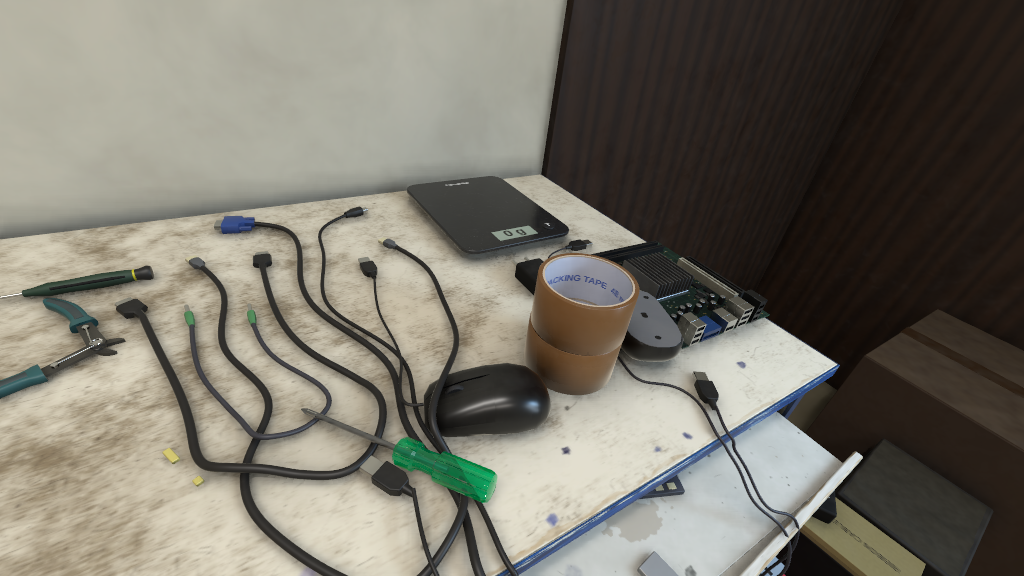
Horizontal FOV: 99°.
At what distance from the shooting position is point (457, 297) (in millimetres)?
493

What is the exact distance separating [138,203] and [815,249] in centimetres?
177.4

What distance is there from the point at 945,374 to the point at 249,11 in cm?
147.0

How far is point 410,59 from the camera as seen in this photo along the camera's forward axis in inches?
24.87

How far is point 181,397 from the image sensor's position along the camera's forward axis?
0.340m

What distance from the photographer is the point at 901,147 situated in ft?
4.109

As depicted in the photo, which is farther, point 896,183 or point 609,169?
point 896,183

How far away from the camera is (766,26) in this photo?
95.4 centimetres

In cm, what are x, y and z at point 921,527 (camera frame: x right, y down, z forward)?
(76.7, 44.9, 82.9)

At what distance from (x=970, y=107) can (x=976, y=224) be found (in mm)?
299

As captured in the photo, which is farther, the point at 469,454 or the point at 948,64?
the point at 948,64

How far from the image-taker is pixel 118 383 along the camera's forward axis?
351 millimetres

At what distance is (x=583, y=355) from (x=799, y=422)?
1.392 meters

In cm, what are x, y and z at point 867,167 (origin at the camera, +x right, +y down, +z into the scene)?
(106.9, -36.2, 132.9)

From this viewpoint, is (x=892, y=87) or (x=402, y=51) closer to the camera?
(x=402, y=51)

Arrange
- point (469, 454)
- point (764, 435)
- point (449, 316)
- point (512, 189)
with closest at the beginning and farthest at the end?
point (469, 454) → point (449, 316) → point (764, 435) → point (512, 189)

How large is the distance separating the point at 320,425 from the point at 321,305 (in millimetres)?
154

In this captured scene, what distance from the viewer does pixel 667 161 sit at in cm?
102.3

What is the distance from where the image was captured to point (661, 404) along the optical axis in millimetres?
395

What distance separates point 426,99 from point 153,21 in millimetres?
323

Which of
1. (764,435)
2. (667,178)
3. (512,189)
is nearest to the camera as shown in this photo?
(764,435)

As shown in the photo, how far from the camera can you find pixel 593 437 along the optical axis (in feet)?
1.173

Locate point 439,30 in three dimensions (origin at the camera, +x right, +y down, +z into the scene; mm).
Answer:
(-103, -368, 631)
